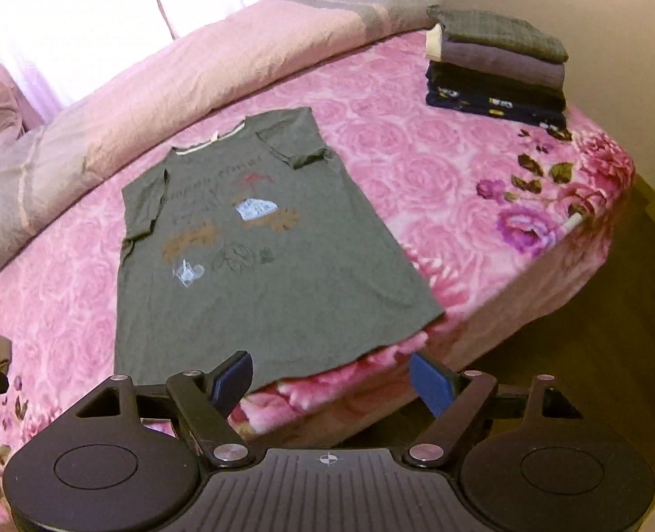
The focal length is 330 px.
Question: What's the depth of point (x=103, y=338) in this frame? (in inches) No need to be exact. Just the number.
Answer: 19

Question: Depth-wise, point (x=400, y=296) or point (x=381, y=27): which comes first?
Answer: point (x=400, y=296)

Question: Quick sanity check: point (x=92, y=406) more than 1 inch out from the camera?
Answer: Yes.

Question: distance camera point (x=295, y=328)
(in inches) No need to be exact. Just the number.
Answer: 17

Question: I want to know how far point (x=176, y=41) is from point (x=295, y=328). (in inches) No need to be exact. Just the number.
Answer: 50

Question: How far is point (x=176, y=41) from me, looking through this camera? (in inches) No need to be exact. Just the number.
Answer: 40

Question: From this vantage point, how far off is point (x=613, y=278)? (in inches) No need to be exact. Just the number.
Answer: 35

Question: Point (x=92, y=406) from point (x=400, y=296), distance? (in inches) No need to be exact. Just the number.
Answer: 15

